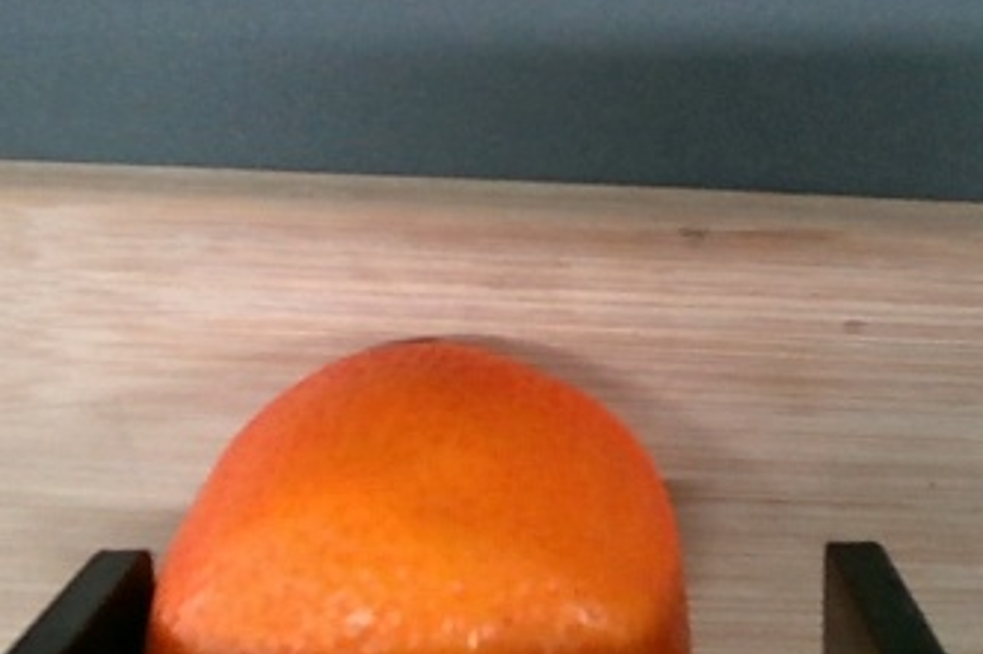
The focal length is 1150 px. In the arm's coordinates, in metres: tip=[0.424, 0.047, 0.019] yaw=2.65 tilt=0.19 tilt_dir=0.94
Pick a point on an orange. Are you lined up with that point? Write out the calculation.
Orange: pixel (418, 605)
Going straight down, the gripper lands at: (496, 620)
Offset right in the picture ≈ -0.004 m
Offset up in the picture ≈ 0.029 m
Picture right, in the arm's axes = (cos(yaw), sin(yaw)) = (cos(2.65), sin(2.65)) = (-0.882, 0.472)
Picture up, in the arm's axes = (-sin(yaw), cos(yaw)) = (-0.472, -0.882)
Move = offset right * picture right + offset up * picture up = -0.004 * (-0.882, 0.472) + 0.029 * (-0.472, -0.882) = (-0.010, -0.027) m
New position = tip + move = (0.424, 0.047) + (-0.010, -0.027) = (0.414, 0.020) m
Distance to move = sqrt((-0.010)^2 + (-0.027)^2) = 0.029 m
Lined up (within 0.02 m)? 0.029 >= 0.02, so no
